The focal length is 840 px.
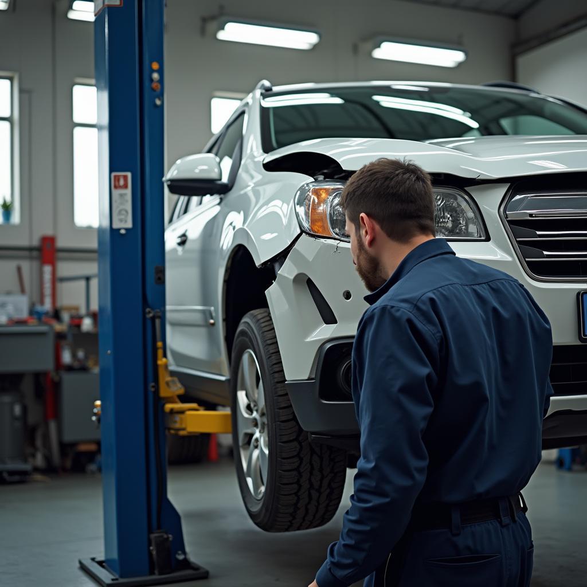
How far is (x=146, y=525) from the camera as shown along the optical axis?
3039 mm

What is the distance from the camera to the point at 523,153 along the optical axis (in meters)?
2.43

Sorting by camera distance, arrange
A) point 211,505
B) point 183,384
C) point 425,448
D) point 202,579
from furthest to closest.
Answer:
point 211,505 → point 183,384 → point 202,579 → point 425,448

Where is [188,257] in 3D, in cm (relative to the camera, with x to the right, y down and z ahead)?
(-47, -16, 375)

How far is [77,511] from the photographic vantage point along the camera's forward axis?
16.1ft

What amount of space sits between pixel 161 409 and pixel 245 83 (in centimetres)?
682

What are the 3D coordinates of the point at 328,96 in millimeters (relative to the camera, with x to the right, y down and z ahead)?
(145, -812, 3475)

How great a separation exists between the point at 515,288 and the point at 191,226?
2.54m

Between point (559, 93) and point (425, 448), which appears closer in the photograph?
point (425, 448)

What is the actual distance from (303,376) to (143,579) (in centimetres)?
113

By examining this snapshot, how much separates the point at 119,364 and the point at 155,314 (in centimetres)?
22

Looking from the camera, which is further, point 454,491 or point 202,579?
point 202,579

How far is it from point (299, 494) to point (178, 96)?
22.9 feet

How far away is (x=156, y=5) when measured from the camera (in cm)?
310

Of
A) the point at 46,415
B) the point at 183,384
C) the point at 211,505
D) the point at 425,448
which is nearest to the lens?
the point at 425,448

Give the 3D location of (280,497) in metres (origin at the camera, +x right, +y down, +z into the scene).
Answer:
(-0.04, 0.64, 2.63)

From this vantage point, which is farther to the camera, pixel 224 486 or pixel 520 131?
pixel 224 486

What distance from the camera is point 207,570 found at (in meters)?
3.12

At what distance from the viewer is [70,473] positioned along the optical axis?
703 centimetres

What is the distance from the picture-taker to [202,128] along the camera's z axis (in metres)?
8.96

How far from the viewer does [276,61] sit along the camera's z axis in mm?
9617

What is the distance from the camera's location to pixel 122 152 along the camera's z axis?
3.04 meters

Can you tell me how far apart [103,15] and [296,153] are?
97 centimetres
